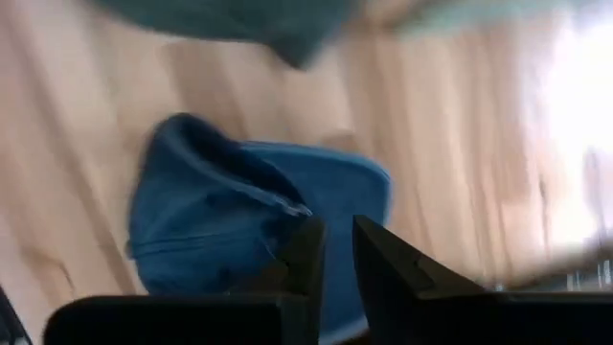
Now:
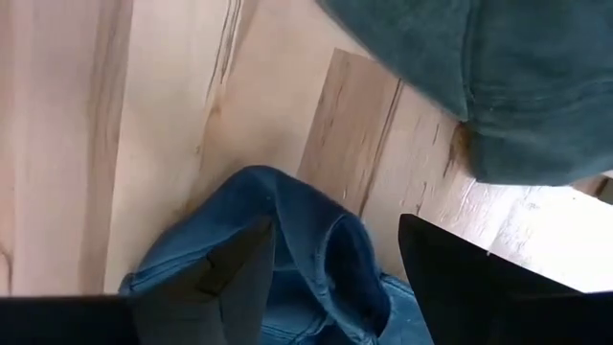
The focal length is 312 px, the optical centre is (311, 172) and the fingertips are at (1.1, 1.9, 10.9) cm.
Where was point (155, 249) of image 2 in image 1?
[133, 216]
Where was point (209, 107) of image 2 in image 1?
[116, 121]
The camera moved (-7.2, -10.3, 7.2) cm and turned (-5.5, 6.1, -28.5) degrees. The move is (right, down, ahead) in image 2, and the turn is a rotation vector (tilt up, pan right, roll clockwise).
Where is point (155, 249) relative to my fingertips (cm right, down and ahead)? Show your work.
In image 1: (133, 216)
Lens distortion: small
Corrected for the turn = (133, 216) rotated by (5.5, -6.1, 28.5) degrees = (94, 84)
Parallax in y = 84 - 249 = -165 px
Pixels from centre = 84 - 172 = -88 px
Depth = (focal length * move down - pixels from centre * move ahead) / parallax = (312 * (-10.3) - (-88) * 7.2) / (-165) = (-3213.6 - (-633.6)) / (-165) = -2580 / (-165) = 15.6 cm
Right of the camera = (x - centre x) * depth / focal length = (155 - 311) * 15.6 / 312 = -7.8 cm
Down from the camera = (y - centre y) * depth / focal length = (249 - 172) * 15.6 / 312 = 3.9 cm
From the fingertips = (right, down, depth) - fingertips = (-7.8, 3.9, 15.6) - (1.1, 1.9, 10.9) = (-8.9, 2.0, 4.7) cm
If I closed now, would that point be between the fingertips? no
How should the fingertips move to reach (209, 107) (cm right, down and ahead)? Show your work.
In image 1: (116, 121)
Lens distortion: small
Corrected for the turn = (116, 121) rotated by (5.5, -6.1, 28.5) degrees = (122, -20)
Parallax in y = -20 - 107 = -127 px
Pixels from centre = -20 - 172 = -192 px
Depth = (focal length * move down - pixels from centre * move ahead) / parallax = (312 * (-10.3) - (-192) * 7.2) / (-127) = (-3213.6 - (-1382.4)) / (-127) = -1831.2 / (-127) = 14.4 cm
Right of the camera = (x - centre x) * depth / focal length = (209 - 311) * 14.4 / 312 = -4.7 cm
Down from the camera = (y - centre y) * depth / focal length = (107 - 172) * 14.4 / 312 = -3.0 cm
From the fingertips = (right, down, depth) - fingertips = (-4.7, -3.0, 14.4) - (1.1, 1.9, 10.9) = (-5.8, -4.9, 3.5) cm
If I closed now, would that point be between the fingertips? no
